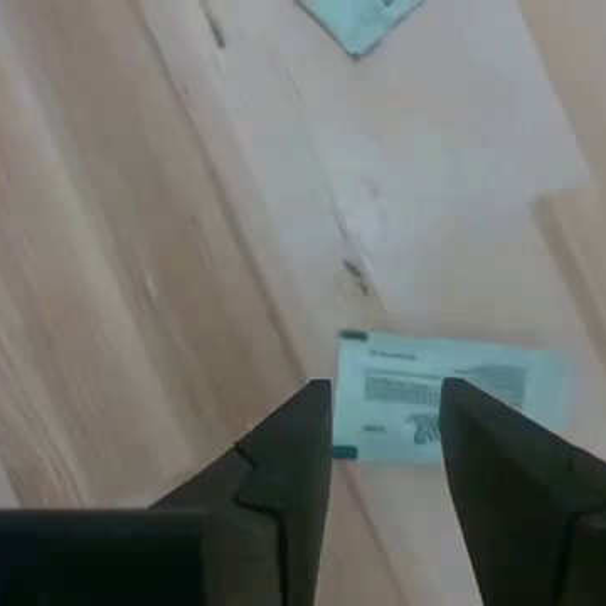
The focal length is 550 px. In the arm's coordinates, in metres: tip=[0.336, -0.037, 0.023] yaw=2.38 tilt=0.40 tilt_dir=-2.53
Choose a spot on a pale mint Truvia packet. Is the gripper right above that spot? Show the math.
Pale mint Truvia packet: at (394, 369)
Spot straight below the gripper: (365, 379)
Gap right in the image ≈ 0.008 m
Gap up in the image ≈ 0.003 m
Image right, in the arm's axes = (cos(yaw), sin(yaw)) = (cos(2.38), sin(2.38)) = (-0.724, 0.690)
Image up, in the arm's axes = (-sin(yaw), cos(yaw)) = (-0.690, -0.724)
Move = gap right × image right + gap up × image up = 0.008 × (-0.724, 0.690) + 0.003 × (-0.690, -0.724) = (-0.008, 0.003) m
Goal = tip + move = (0.336, -0.037) + (-0.008, 0.003) = (0.328, -0.034) m
Length of the move = √((-0.008)² + 0.003²) = 0.009 m
Lined up (within 0.02 m)? 0.009 < 0.02, so yes
